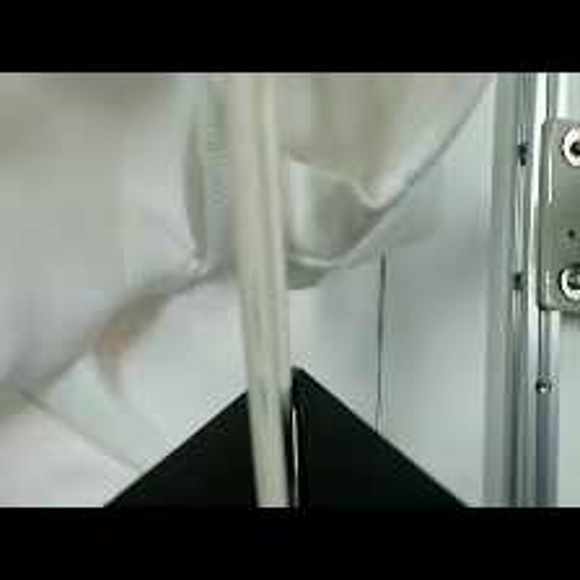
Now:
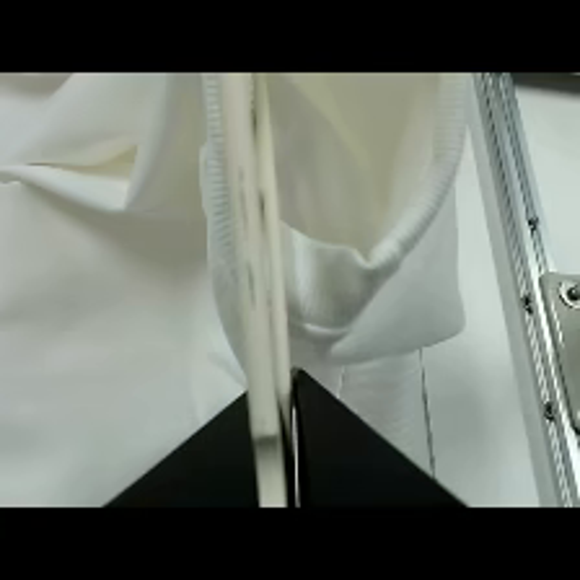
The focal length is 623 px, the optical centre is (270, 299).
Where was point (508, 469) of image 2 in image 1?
[460, 339]
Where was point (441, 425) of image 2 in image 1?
[396, 290]
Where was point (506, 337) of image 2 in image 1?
[488, 193]
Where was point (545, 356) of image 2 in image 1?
[527, 219]
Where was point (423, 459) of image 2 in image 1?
[370, 325]
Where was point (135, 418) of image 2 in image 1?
[54, 272]
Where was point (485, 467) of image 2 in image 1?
[436, 335]
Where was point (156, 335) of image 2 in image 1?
[79, 177]
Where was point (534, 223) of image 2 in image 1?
out of view
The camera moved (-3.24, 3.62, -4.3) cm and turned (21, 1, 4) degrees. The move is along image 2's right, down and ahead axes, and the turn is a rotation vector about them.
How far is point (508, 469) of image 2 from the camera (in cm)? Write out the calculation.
Same point in image 1: (460, 339)
Lens distortion: small
Corrected for the turn = (460, 339) rotated by (-21, -1, -4) degrees = (476, 569)
Shift in y = 569 - 469 = 100 px
Pixels from centre = 569 - 299 = 270 px
Depth = (focal length * move down - pixels from centre * move ahead) / shift = (623 * 3.62 - 270 * (-4.3)) / 100 = (2255.26 - (-1161)) / 100 = 3416.26 / 100 = 34.2 cm
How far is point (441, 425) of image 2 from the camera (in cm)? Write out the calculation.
Same point in image 1: (396, 290)
Lens distortion: small
Corrected for the turn = (396, 290) rotated by (-21, -1, -4) degrees = (399, 518)
Shift in y = 518 - 425 = 93 px
Pixels from centre = 518 - 299 = 219 px
Depth = (focal length * move down - pixels from centre * move ahead) / shift = (623 * 3.62 - 219 * (-4.3)) / 93 = (2255.26 - (-941.7)) / 93 = 3196.96 / 93 = 34.4 cm
